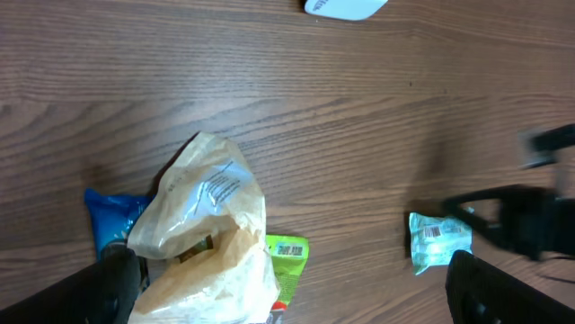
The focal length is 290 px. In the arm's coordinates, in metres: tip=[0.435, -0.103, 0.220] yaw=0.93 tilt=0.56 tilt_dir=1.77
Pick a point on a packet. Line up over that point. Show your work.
Packet: at (440, 234)
Where the gripper would land: (213, 194)
Offset right in the picture ≈ 0.317 m
Offset up in the picture ≈ -0.078 m
Picture right, in the arm's axes = (cos(yaw), sin(yaw)) = (cos(0.93), sin(0.93)) = (0.598, 0.802)
Picture up, in the arm's axes = (-sin(yaw), cos(yaw)) = (-0.802, 0.598)
Move = offset right × picture right + offset up × picture up = 0.317 × (0.598, 0.802) + (-0.078) × (-0.802, 0.598) = (0.252, 0.208) m
New position = tip + move = (0.435, -0.103) + (0.252, 0.208) = (0.687, 0.105) m
Distance to move = √(0.252² + 0.208²) = 0.327 m
Already lined up (within 0.02 m)? 0.327 ≥ 0.02, so no
